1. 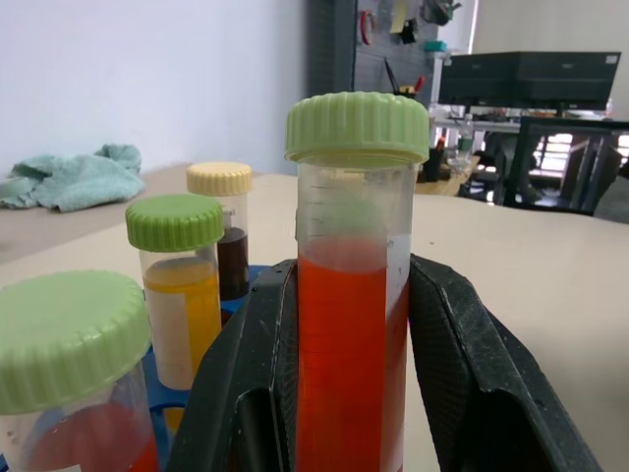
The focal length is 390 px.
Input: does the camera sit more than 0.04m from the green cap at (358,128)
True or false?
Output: True
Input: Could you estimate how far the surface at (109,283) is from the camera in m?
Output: Roughly 0.089m
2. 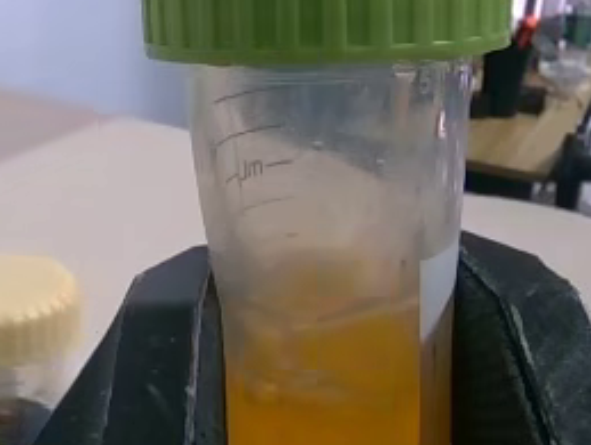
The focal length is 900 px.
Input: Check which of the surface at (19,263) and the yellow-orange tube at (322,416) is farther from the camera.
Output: The surface at (19,263)
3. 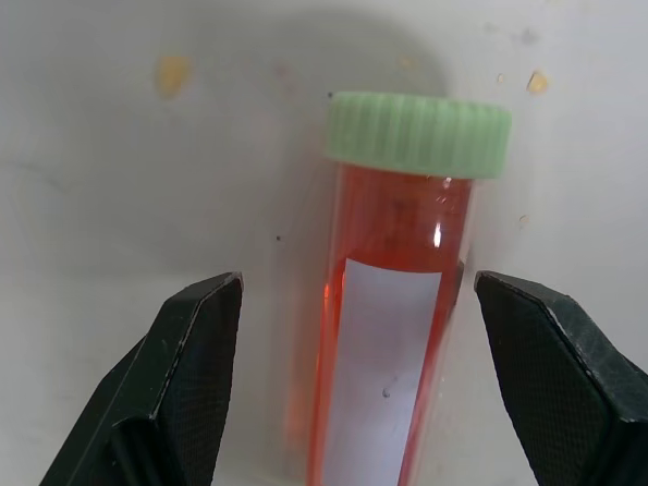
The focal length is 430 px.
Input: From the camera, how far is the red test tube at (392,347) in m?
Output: Roughly 0.093m
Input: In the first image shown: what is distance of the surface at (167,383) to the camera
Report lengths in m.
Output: Roughly 0.157m
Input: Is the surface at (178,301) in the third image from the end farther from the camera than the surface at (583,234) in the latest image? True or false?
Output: True
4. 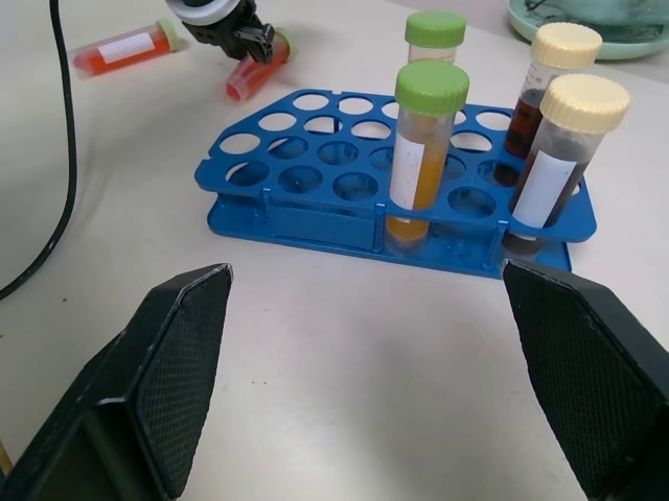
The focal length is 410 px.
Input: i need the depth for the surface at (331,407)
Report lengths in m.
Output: Roughly 0.205m
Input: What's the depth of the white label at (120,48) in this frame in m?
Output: Roughly 0.437m
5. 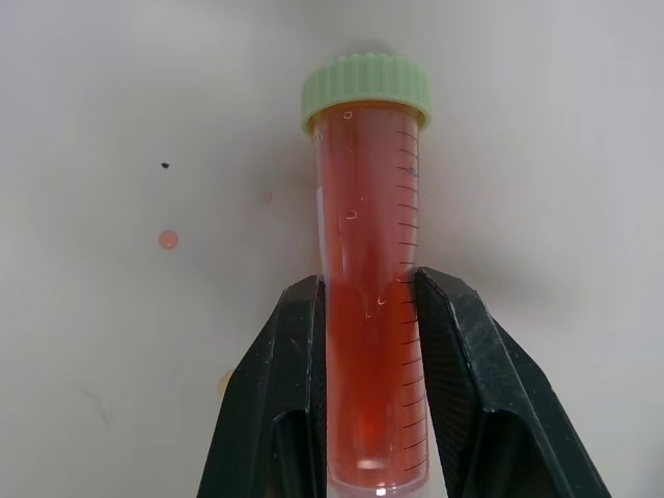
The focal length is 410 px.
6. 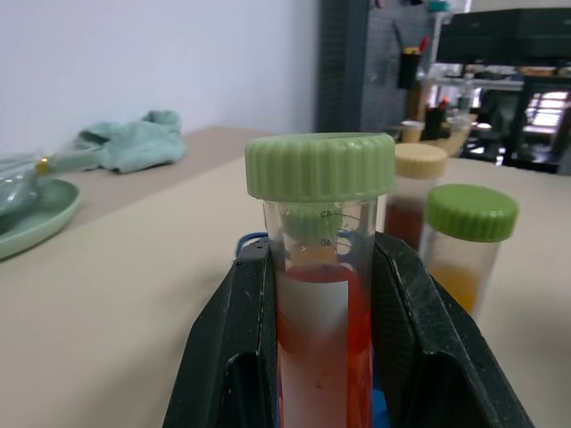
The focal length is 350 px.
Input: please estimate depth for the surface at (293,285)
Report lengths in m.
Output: Roughly 0.081m
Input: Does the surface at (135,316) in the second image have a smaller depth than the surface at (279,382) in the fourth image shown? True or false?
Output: True
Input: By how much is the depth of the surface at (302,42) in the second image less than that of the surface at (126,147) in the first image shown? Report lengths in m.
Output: 0.591m
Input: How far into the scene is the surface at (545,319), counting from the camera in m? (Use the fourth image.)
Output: Roughly 0.082m
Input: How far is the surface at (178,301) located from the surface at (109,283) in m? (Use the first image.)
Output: Roughly 0.054m
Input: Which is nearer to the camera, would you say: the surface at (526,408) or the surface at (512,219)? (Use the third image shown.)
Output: The surface at (526,408)
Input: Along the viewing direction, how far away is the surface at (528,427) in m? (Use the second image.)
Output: Roughly 0.067m
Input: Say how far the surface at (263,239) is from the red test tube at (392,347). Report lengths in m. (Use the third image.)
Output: Roughly 0.041m
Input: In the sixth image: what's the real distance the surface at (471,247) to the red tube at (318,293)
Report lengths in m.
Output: Roughly 0.087m
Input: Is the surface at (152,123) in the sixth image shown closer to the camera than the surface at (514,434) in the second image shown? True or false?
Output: False
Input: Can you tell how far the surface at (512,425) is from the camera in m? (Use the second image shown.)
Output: Roughly 0.070m
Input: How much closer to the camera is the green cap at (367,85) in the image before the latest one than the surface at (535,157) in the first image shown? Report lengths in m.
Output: 1.255m
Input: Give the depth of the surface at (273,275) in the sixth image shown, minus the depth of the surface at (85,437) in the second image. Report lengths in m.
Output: 0.020m
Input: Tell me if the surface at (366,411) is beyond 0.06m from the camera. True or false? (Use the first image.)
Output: True
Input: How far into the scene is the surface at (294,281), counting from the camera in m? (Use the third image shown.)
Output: Roughly 0.112m
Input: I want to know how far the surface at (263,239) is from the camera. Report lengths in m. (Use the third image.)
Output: Roughly 0.109m
